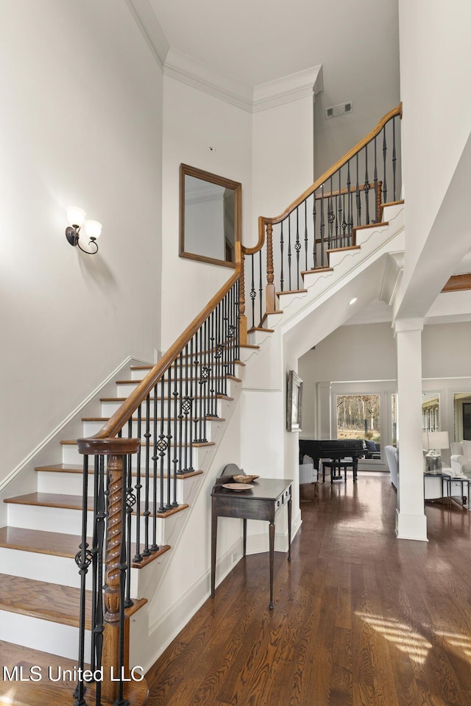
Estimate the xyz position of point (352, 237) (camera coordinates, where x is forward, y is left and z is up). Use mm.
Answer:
(4637, -1295, 1279)

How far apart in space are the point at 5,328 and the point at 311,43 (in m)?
5.33

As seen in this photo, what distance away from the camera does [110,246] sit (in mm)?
4172

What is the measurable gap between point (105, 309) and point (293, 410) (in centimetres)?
226

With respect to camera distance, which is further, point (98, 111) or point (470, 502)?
point (470, 502)

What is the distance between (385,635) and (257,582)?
43.9 inches

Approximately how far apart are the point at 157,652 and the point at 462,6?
10.5 ft

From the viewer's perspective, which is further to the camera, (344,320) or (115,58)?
(344,320)

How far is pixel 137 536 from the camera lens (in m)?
2.12

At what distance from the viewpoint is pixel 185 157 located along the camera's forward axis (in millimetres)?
5520

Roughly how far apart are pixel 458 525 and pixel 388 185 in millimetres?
5801

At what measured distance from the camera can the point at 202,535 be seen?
304 cm

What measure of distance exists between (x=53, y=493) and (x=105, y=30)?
14.7 ft

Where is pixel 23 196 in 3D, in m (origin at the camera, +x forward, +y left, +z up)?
(3.09, 1.57, 1.16)

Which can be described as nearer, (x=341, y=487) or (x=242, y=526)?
(x=242, y=526)

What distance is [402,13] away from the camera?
2990 millimetres

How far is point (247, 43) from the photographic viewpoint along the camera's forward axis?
5395 mm

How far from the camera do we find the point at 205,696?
2033 millimetres

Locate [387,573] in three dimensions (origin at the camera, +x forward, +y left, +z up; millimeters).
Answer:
(3541, -1288, -1875)

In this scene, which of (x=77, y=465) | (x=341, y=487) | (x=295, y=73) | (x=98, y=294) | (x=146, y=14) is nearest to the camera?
(x=77, y=465)

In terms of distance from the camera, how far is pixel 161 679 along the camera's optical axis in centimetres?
215

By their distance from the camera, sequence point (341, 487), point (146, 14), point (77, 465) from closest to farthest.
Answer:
point (77, 465)
point (146, 14)
point (341, 487)

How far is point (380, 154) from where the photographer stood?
727 centimetres
